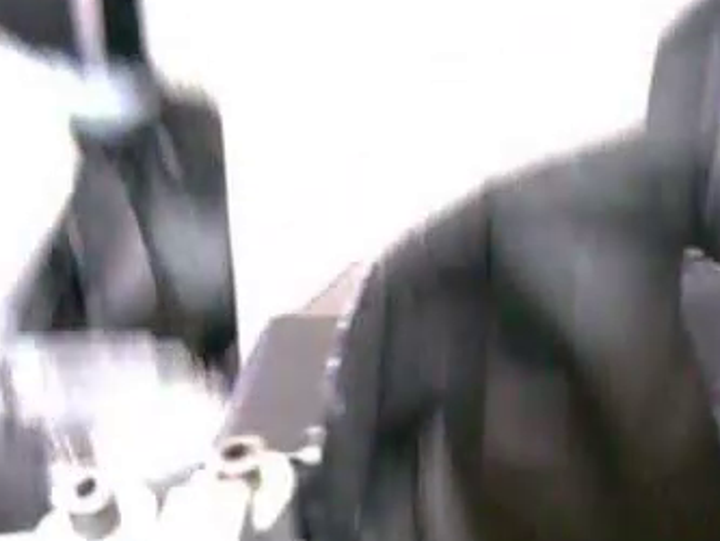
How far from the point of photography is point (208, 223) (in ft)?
2.444

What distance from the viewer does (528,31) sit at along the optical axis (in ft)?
1.482

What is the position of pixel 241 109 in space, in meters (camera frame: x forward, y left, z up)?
(0.688, 0.108, 0.113)

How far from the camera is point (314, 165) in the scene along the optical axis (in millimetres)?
631

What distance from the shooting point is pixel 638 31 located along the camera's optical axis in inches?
15.67

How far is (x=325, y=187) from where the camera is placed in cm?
62.5

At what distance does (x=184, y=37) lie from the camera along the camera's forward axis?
99.3cm

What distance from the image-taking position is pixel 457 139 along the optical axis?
1.678ft

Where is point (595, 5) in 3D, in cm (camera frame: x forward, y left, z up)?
(41.4, -14.3, 12.1)

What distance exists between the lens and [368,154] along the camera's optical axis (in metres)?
0.580

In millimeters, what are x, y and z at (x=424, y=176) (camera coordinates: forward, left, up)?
(540, -51, 54)

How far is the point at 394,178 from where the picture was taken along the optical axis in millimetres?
564
